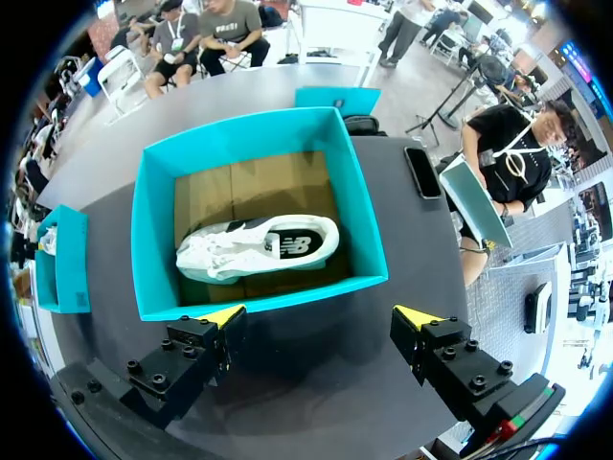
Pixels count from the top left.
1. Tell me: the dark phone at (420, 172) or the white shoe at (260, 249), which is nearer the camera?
white shoe
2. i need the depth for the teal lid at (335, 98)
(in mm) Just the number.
798
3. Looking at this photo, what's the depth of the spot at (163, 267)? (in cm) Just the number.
29
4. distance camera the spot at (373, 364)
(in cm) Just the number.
36
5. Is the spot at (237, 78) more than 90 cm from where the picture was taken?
no
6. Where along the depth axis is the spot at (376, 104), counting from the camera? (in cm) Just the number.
155
